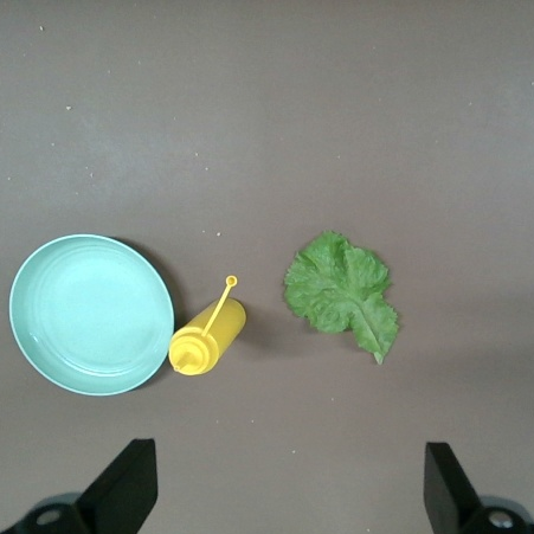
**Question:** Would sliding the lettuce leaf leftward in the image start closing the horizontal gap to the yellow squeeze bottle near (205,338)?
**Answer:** yes

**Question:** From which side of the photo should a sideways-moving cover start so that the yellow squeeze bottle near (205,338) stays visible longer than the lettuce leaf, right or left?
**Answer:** right

